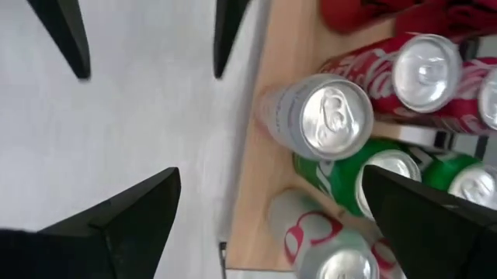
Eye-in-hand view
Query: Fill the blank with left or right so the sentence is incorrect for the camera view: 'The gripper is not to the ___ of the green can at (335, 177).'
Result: Left.
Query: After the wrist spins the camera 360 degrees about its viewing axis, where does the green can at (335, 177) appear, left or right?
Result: Right.
